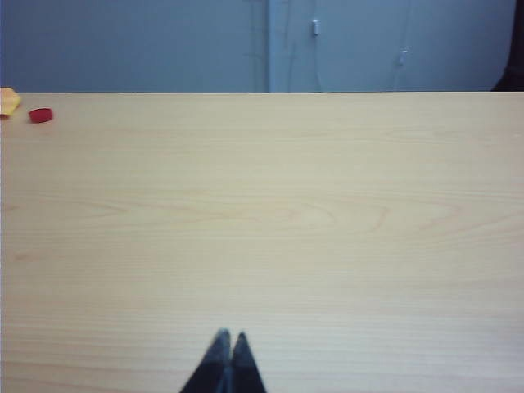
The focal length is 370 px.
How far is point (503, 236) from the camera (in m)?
0.34
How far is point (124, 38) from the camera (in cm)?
170.0
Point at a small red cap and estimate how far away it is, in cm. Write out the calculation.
Position in the image: (41, 115)
Endpoints: (28, 117), (52, 113)
Span in the image = √((52 - 28)² + (117 - 113)²) = 24 px
Real span ≈ 3.6 cm
Depth = focal length × real span / span in the image = 370 × 3.6 / 24 = 55.5 cm
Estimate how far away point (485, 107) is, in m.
0.61
